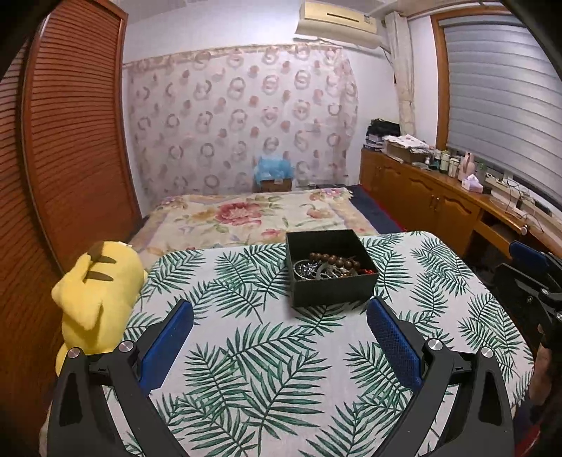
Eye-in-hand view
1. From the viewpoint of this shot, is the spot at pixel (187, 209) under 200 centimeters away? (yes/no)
Yes.
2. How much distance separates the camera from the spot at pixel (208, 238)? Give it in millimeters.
1013
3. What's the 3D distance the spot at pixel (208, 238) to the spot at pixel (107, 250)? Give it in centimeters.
53.2
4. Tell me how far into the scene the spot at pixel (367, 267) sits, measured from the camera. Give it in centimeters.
33.2
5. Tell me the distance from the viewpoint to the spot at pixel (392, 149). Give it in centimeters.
166.1
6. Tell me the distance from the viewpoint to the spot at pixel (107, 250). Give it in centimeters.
51.8
